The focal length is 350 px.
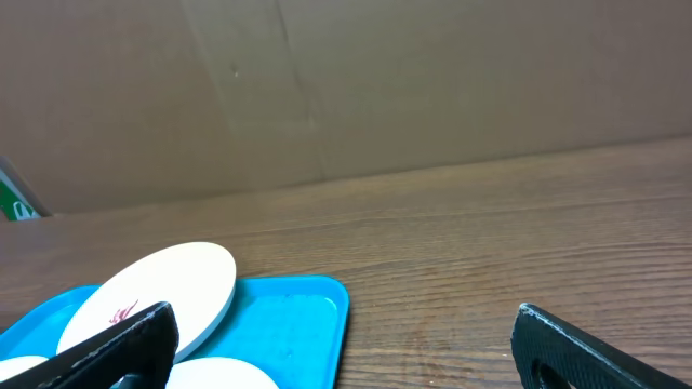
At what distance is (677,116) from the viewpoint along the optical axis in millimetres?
510

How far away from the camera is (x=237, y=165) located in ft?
2.22

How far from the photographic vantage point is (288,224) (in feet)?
1.78

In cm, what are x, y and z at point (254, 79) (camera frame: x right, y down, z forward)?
(-14.7, -19.0, 58.3)

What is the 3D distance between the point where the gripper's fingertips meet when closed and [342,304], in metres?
0.27

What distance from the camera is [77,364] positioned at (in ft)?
0.20

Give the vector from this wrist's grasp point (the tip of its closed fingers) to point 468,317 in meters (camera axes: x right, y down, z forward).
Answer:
(0.112, 0.076, 0.217)

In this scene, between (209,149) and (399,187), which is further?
(209,149)

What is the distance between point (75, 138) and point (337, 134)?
1.791ft

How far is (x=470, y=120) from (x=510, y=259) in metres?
0.27

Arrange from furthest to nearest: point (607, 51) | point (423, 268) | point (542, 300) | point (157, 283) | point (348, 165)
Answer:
1. point (348, 165)
2. point (607, 51)
3. point (157, 283)
4. point (423, 268)
5. point (542, 300)

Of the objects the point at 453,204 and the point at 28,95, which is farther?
the point at 28,95

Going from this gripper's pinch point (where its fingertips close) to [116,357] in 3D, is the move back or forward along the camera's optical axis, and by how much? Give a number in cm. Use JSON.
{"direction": "back", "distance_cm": 2.4}

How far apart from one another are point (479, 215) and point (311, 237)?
0.739 feet

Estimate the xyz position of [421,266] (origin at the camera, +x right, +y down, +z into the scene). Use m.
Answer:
(0.086, 0.081, 0.387)

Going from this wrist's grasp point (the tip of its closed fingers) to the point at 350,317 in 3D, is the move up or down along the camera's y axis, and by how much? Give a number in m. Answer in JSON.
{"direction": "down", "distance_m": 0.087}

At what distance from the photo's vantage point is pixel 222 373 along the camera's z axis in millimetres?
287

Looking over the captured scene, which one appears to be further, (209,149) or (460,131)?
(209,149)

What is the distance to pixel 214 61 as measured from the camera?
577mm

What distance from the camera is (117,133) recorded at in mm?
684

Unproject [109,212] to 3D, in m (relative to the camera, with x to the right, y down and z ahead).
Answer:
(-0.510, 0.042, 0.761)

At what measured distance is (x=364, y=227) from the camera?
0.48 meters

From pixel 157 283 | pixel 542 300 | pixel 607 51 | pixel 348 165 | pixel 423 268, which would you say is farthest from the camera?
pixel 348 165

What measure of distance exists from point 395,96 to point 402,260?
28.3cm

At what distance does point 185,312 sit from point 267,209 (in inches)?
9.65

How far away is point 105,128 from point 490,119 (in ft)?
2.33

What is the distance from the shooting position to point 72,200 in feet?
2.62
